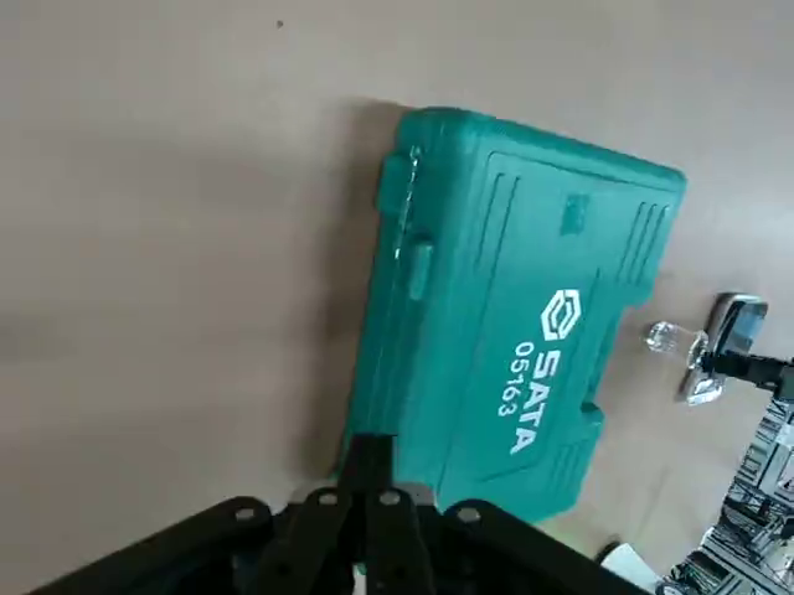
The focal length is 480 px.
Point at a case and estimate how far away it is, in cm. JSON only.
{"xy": [522, 232], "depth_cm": 30.7}
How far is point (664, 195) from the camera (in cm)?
37.3
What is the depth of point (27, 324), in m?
0.23
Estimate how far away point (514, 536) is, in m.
0.10
